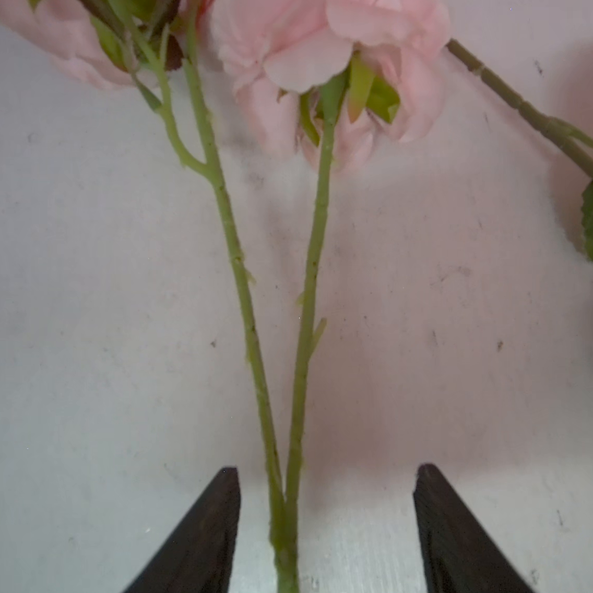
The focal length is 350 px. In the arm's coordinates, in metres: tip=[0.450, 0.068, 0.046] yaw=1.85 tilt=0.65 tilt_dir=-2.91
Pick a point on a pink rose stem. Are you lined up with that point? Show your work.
Pink rose stem: pixel (285, 488)
Going straight down, the gripper lands at: (330, 453)
Gap right in the image ≈ -0.016 m
Gap up in the image ≈ -0.010 m
Image right, in the arm's axes = (cos(yaw), sin(yaw)) = (cos(1.85), sin(1.85)) = (-0.276, 0.961)
Image up, in the arm's axes = (-sin(yaw), cos(yaw)) = (-0.961, -0.276)
Move = gap right · image right + gap up · image up = -0.016 · (-0.276, 0.961) + (-0.010) · (-0.961, -0.276) = (0.014, -0.013) m
Target = tip + move = (0.450, 0.068) + (0.014, -0.013) = (0.464, 0.055) m
Distance to move = √(0.014² + (-0.013)²) = 0.019 m
Lined up (within 0.02 m)? 0.019 < 0.02, so yes
